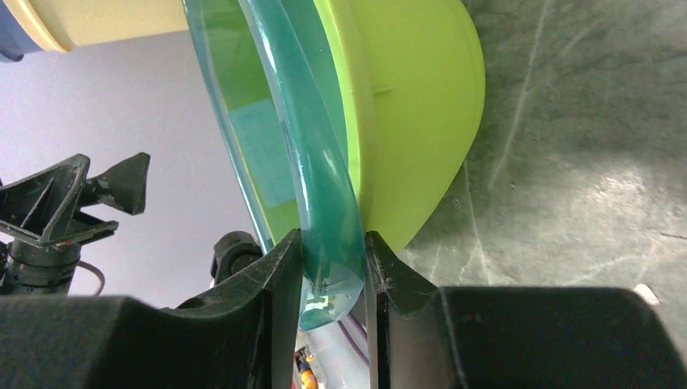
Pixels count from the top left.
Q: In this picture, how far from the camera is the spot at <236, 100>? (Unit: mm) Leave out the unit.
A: 349
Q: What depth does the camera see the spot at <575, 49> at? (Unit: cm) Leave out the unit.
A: 13.4
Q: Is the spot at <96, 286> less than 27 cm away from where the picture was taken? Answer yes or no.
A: No
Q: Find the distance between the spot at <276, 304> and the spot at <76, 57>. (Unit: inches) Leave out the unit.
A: 27.9
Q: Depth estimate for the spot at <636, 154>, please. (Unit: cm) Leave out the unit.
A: 12.6
